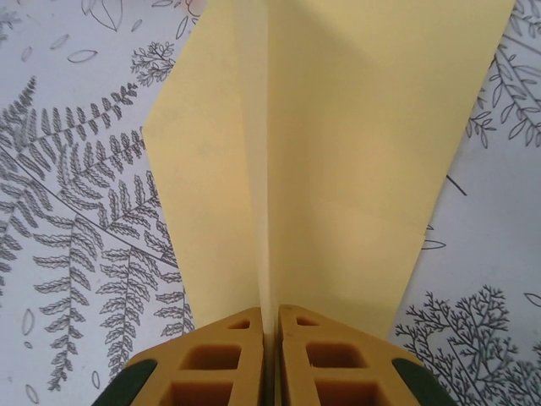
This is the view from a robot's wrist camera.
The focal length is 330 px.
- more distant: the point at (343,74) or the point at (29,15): The point at (29,15).
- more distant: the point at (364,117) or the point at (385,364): The point at (364,117).
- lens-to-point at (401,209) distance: 3.7 inches.
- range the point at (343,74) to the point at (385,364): 3.2 inches.
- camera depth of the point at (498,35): 3.9 inches.
